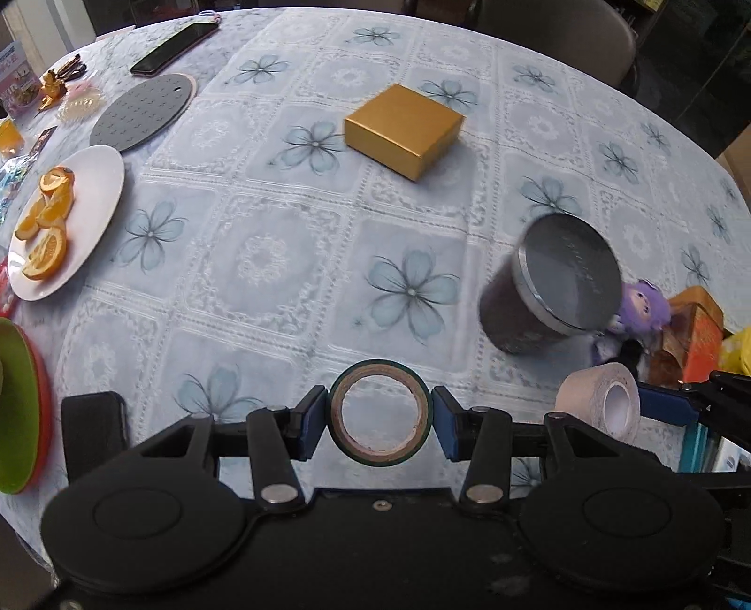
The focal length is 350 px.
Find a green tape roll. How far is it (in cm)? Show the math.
Position in the image: (389, 369)
Edges: (379, 359), (379, 466)
Apparent size = 466 - 359 = 107 px
True size ≈ 4.8 cm
Depth = focal length * true size / apparent size = 350 * 4.8 / 107 = 15.7 cm
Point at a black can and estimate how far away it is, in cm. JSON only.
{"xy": [556, 289], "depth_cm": 18.6}
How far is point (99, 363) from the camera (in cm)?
23.1
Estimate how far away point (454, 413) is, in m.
0.12
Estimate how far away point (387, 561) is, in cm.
4.2
